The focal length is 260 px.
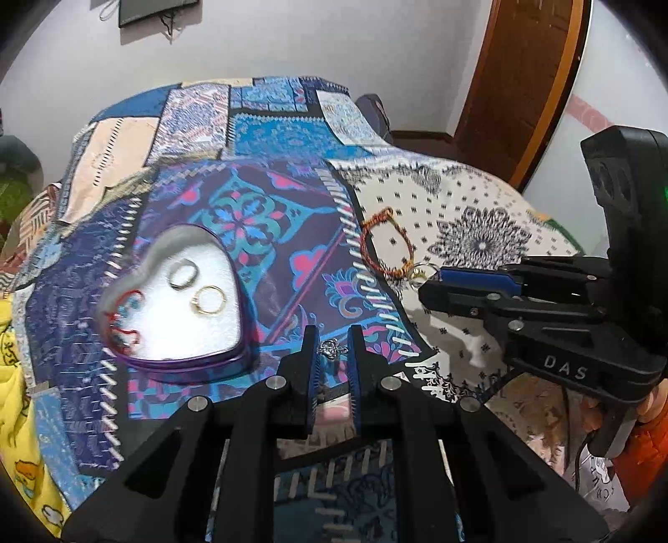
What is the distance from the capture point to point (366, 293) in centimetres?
19.3

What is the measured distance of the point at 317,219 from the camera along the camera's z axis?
0.685 feet

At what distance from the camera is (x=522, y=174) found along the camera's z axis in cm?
88.0

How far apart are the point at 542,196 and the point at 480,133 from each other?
1.050 m

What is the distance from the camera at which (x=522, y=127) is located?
118.8 centimetres

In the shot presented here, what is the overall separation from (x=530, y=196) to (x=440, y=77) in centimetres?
121.9

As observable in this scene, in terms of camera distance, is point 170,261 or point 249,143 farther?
point 249,143

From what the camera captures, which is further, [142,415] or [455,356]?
[455,356]

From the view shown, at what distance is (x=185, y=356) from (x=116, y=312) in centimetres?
6.3

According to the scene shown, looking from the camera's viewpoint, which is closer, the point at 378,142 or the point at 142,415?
the point at 142,415

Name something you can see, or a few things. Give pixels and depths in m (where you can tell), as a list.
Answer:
- wooden door (530,75)
- gold ring (208,300)
- silver ring (183,272)
- small silver pendant (332,348): 0.159 m
- purple heart-shaped tin (138,355): 0.107 m

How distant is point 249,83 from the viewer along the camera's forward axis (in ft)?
1.783

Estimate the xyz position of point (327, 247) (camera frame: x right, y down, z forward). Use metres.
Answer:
(-0.006, -0.018, 0.203)

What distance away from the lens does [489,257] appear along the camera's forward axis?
0.682 feet

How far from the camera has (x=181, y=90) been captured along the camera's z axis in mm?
463

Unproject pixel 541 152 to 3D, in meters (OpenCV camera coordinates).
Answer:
(0.902, -0.512, 0.760)

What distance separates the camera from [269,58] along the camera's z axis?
3.174 feet
